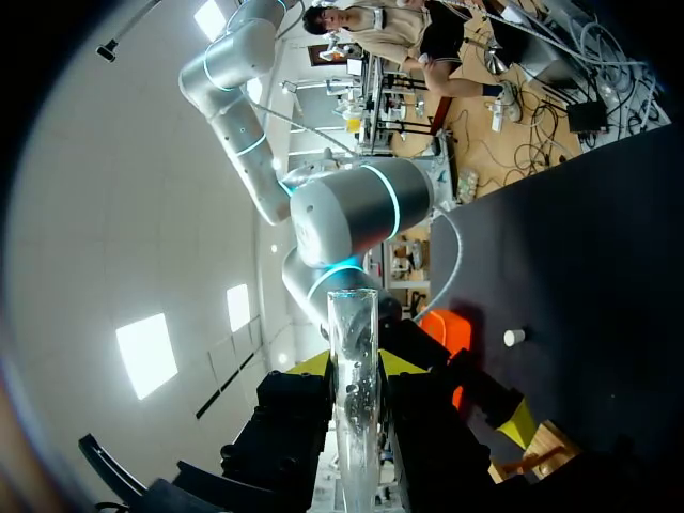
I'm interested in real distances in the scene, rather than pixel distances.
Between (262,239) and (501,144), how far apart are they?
3.733 m

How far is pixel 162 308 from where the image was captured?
1.451 meters

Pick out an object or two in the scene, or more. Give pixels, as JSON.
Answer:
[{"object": "tube", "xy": [355, 406]}]

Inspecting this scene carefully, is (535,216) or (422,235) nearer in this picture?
(535,216)

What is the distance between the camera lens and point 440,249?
57.3 centimetres

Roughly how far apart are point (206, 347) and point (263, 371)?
1.824m

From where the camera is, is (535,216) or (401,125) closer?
(535,216)

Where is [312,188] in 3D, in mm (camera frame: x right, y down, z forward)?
(-41, -79, 216)

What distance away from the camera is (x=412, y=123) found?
213.2 centimetres

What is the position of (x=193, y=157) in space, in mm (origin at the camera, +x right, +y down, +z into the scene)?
(-1719, -1187, 1780)

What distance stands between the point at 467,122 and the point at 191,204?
276.1 cm

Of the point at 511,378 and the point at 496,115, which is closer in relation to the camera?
the point at 511,378

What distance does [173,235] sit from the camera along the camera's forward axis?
162.9cm

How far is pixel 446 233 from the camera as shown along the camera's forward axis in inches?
20.82

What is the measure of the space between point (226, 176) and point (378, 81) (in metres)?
2.255

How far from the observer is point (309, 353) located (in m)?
5.409

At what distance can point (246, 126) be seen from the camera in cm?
36.1

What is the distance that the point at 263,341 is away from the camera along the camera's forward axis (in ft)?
12.191
